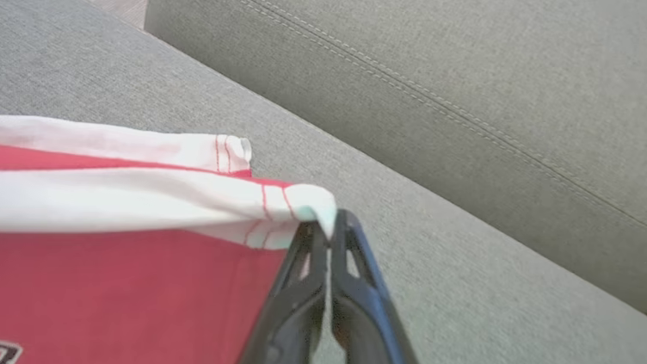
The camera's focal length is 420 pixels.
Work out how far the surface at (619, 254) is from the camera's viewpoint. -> 13.4 in
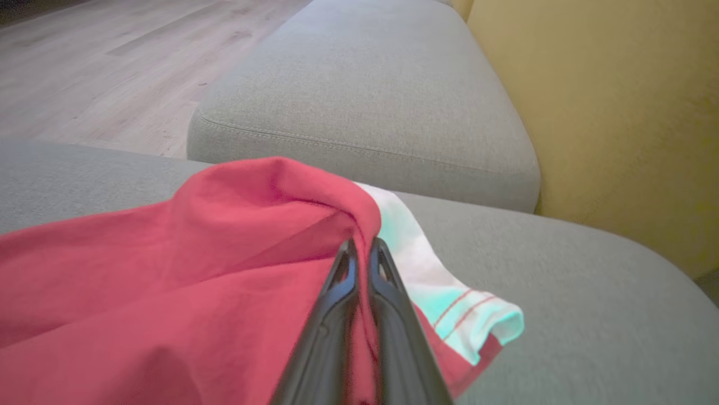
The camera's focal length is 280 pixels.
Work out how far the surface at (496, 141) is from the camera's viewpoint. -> 16.5 in
